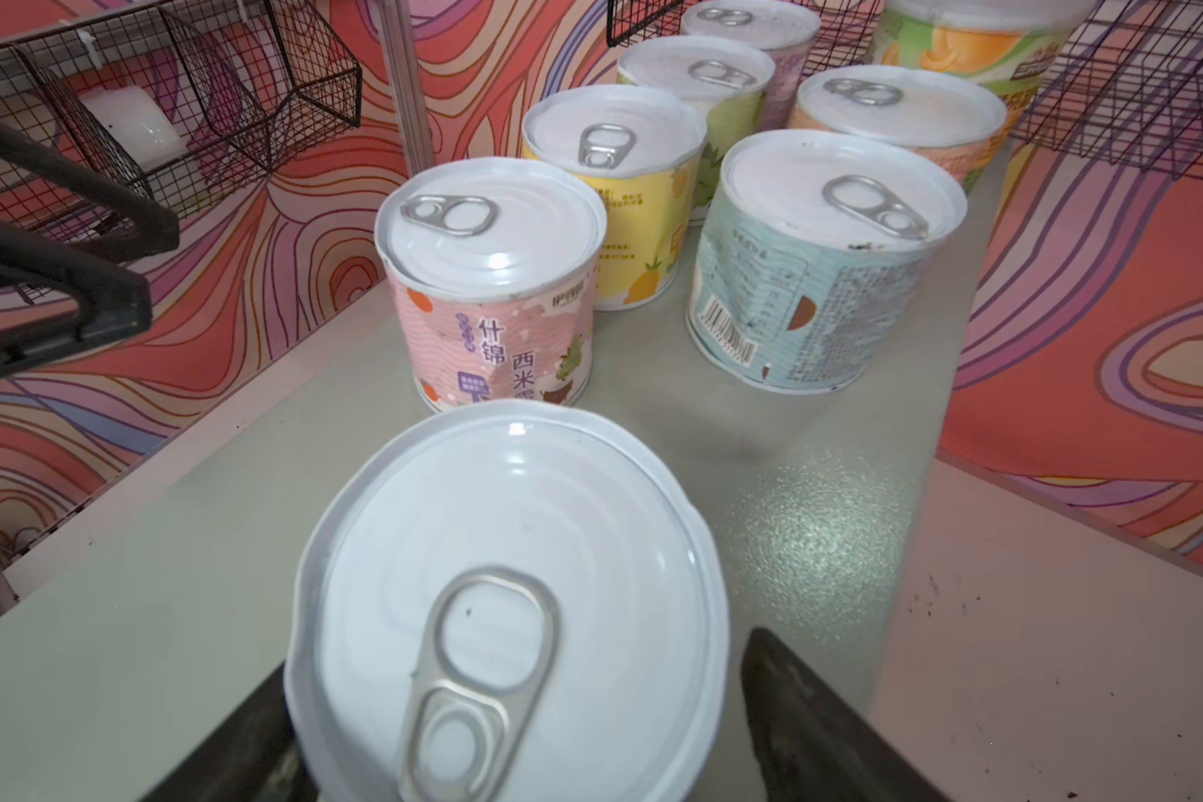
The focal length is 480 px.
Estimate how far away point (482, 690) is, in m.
0.075
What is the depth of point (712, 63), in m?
0.241
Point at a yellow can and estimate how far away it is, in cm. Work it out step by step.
Pixel: (619, 134)
Edge pixels: (589, 86), (676, 268)
Size in the image = sqrt((676 - 589)**2 + (268 - 86)**2) = 202 px
True size ~ 8.6 cm
Distance = focal length * true size / size in the image = 480 * 8.6 / 202 = 20.4 cm
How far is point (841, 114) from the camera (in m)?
0.200
